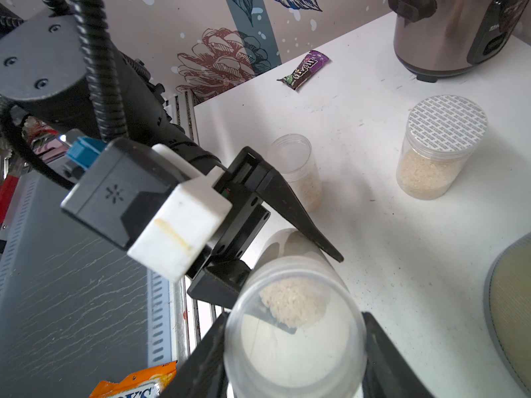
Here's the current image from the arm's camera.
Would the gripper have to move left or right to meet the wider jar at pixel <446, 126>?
right

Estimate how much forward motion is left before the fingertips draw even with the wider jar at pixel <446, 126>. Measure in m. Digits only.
0.211

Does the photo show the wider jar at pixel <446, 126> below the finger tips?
no

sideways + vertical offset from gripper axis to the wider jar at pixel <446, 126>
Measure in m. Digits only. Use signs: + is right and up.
(0.178, 0.039)

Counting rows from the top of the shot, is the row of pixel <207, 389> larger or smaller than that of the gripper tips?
larger

